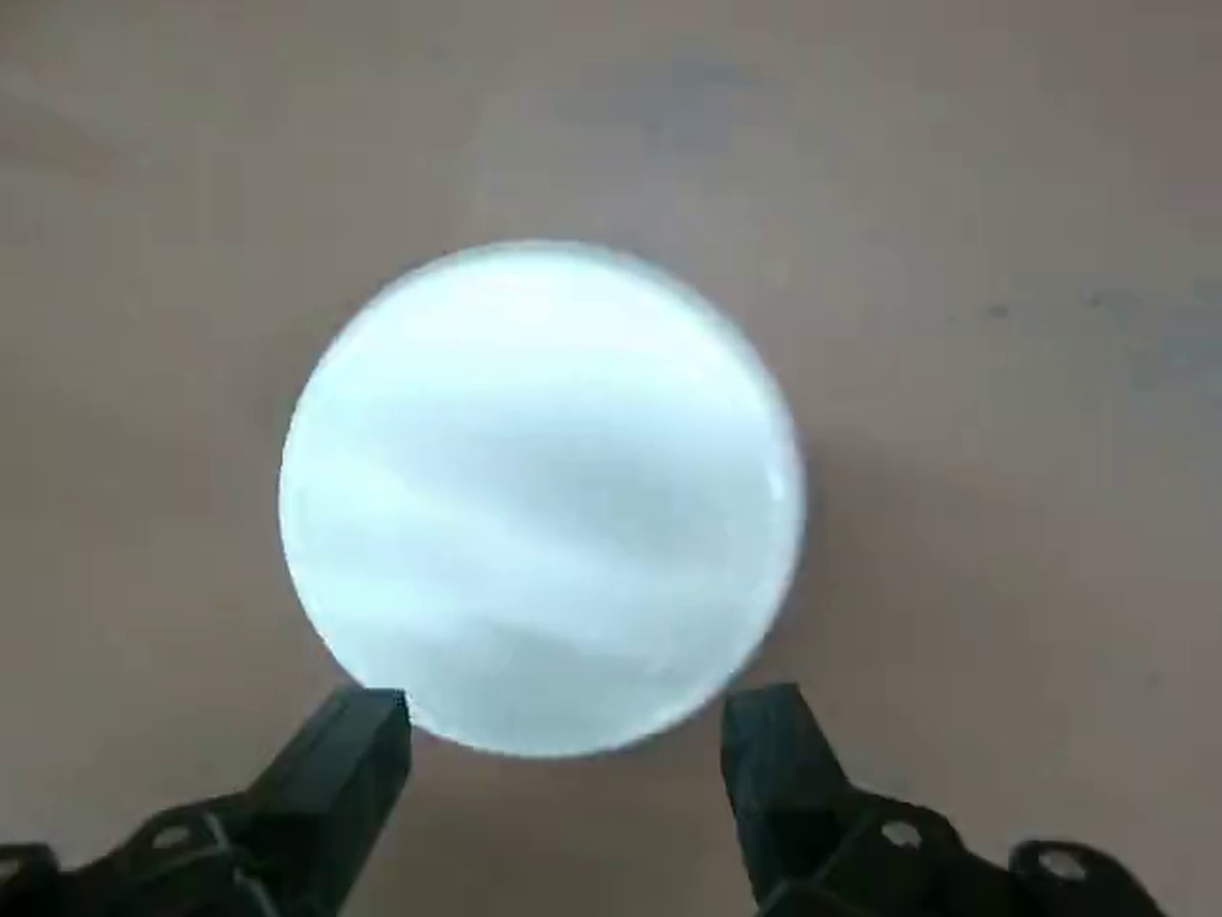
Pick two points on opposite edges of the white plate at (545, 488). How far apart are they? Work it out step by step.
True size ≈ 16.7 cm
Edge pixels: (332, 343), (751, 651)
Size in the image = √((751 − 332)² + (651 − 343)²) = 520 px
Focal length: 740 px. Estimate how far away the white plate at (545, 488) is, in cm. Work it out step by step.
Distance = focal length × true size / size in the image = 740 × 16.7 / 520 = 23.8 cm
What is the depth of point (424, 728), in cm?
25.6
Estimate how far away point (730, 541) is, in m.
0.235
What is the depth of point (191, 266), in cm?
25.6
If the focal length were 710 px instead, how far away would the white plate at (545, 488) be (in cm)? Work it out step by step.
Distance = focal length × true size / size in the image = 710 × 16.7 / 520 = 22.8 cm
